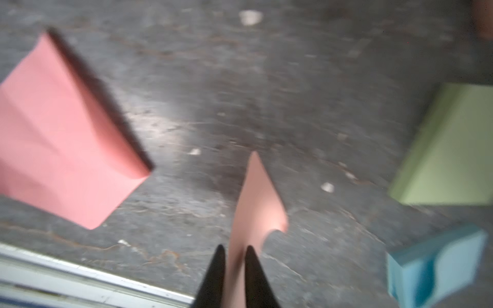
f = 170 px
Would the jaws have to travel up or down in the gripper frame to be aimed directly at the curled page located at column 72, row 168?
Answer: Up.
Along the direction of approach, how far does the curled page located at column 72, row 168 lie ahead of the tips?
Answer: 0.8 inches.
